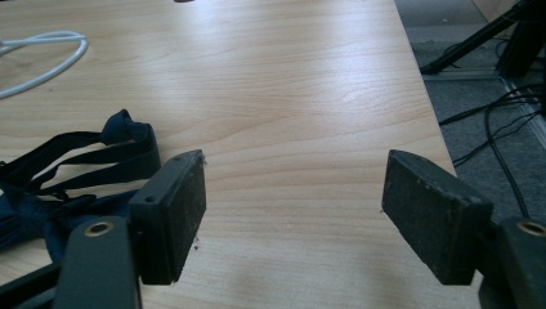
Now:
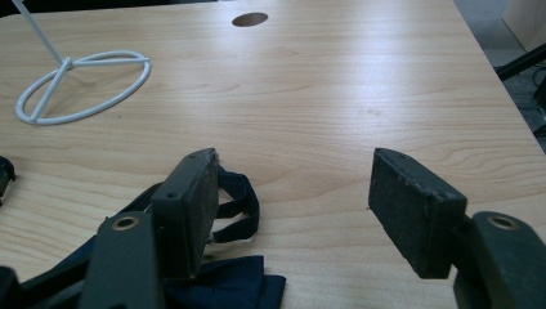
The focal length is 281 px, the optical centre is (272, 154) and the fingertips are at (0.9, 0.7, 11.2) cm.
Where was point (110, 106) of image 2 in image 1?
[42, 81]
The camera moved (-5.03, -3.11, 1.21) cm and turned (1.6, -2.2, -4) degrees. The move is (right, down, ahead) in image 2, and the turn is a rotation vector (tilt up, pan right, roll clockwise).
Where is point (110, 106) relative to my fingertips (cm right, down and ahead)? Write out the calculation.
Same point in image 1: (42, 81)
Lens distortion: small
With the camera's turn undone = (42, 81) rotated by (-1.6, 2.2, 4) degrees = (66, 76)
Disparity in x = 66 - 110 = -44 px
Pixels from centre = 66 - 272 = -206 px
Depth = (focal length · move right - pixels from centre · move ahead) / disparity = (281 · (-5.03) - (-206) · 1.21) / (-44) = (-1413.43 - (-249.26)) / (-44) = -1164.17 / (-44) = 26.5 cm
Right of the camera ≈ -15.5 cm
Down from the camera ≈ -4.6 cm
From the fingertips = (right, down, depth) - fingertips = (-15.5, -4.6, 26.5) - (0.9, 0.7, 11.2) = (-16.4, -5.3, 15.3) cm
Would closing now pinch that exact spot? no
